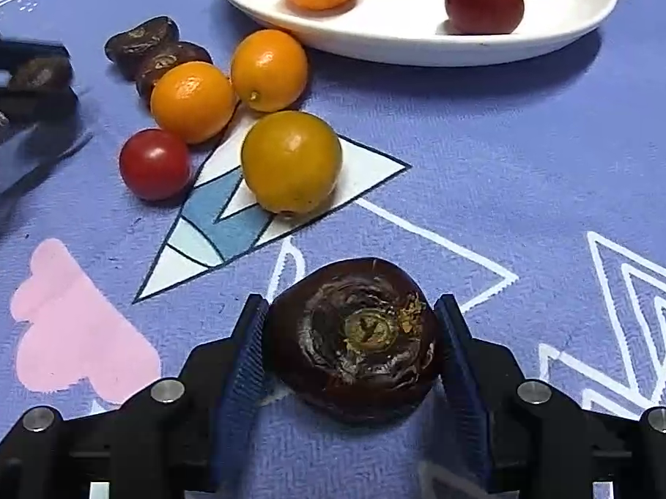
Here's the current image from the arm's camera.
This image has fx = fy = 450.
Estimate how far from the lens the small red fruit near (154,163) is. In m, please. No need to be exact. 0.16 meters
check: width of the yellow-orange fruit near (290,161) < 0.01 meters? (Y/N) N
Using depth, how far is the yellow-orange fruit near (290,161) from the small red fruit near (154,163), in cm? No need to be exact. 5 centimeters
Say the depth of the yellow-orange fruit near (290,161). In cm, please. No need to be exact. 15 centimeters
